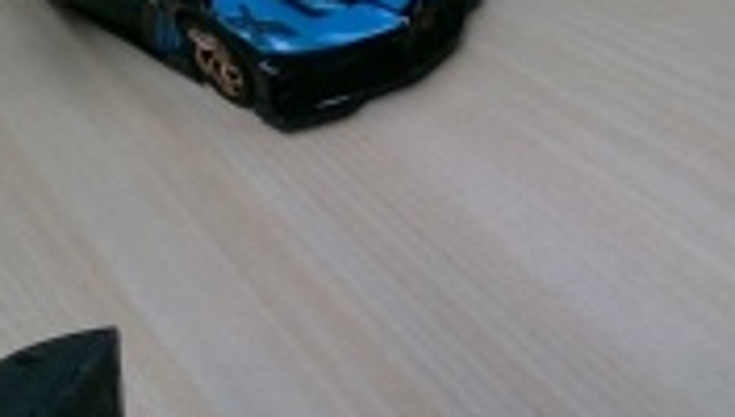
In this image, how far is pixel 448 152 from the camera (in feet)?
0.595

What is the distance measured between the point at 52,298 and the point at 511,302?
3.42 inches

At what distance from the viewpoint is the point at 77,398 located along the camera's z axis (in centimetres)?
8.1

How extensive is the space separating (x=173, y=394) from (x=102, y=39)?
110mm

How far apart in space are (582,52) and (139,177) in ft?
0.316

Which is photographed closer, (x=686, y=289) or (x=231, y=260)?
(x=686, y=289)

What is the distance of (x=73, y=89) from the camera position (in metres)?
0.217

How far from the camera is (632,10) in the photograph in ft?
0.660

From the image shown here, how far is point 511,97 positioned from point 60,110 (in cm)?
10.2

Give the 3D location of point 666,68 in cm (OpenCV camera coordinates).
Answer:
(6.0, -2.8, 18.6)

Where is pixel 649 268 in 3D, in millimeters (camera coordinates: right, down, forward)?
(48, 10, 154)

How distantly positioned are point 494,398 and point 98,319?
75 mm

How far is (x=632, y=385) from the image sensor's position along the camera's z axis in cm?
13.9

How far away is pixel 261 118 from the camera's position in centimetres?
19.7

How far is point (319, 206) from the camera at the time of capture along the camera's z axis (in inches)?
6.99

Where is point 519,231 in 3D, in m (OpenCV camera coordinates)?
(0.028, 0.004, 0.165)

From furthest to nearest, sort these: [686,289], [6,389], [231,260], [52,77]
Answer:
[52,77], [231,260], [686,289], [6,389]

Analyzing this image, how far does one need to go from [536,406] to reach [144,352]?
70mm

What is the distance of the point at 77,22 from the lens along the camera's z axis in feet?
0.775

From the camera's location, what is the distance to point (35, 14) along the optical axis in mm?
243

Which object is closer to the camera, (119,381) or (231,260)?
(119,381)

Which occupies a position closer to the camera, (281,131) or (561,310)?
(561,310)

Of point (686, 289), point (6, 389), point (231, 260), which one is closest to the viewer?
point (6, 389)
